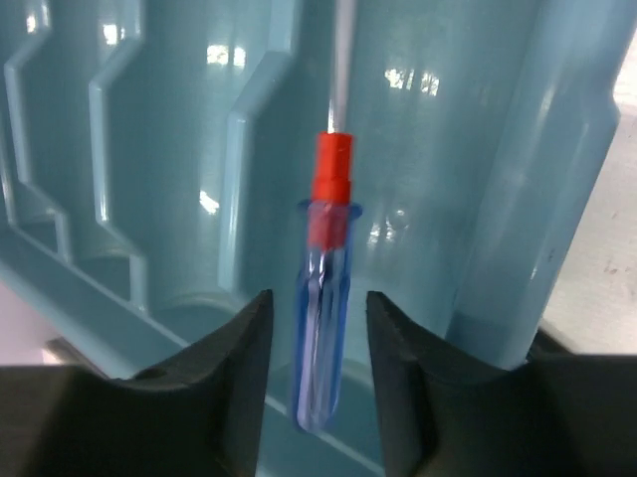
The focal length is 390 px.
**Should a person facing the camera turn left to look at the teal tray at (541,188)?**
yes

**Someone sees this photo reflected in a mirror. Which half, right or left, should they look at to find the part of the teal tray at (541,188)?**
left

